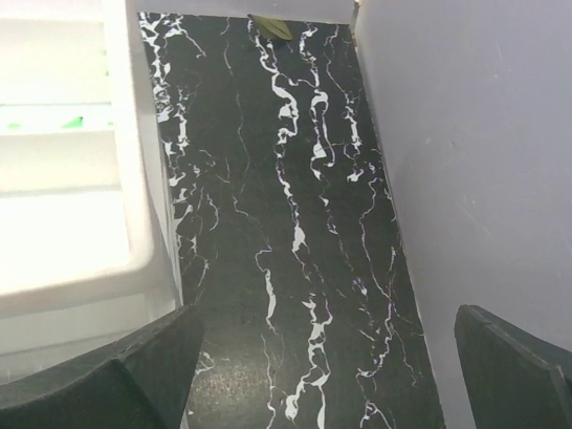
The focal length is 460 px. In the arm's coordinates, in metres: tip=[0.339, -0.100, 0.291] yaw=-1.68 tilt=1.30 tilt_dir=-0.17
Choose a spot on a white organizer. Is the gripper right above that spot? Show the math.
White organizer: pixel (35, 267)
Spot straight below the gripper: (261, 406)
Gap right in the picture ≈ -0.115 m
Gap up in the picture ≈ 0.032 m
Picture right, in the arm's axes = (cos(yaw), sin(yaw)) = (cos(-1.68), sin(-1.68)) = (-0.109, -0.994)
Picture up, in the arm's axes = (-sin(yaw), cos(yaw)) = (0.994, -0.109)
Move = gap right × picture right + gap up × picture up = -0.115 × (-0.109, -0.994) + 0.032 × (0.994, -0.109) = (0.044, 0.111) m
New position = tip + move = (0.339, -0.100) + (0.044, 0.111) = (0.383, 0.011) m
Distance to move = √(0.044² + 0.111²) = 0.119 m
Lined up (within 0.02 m)? 0.119 ≥ 0.02, so no
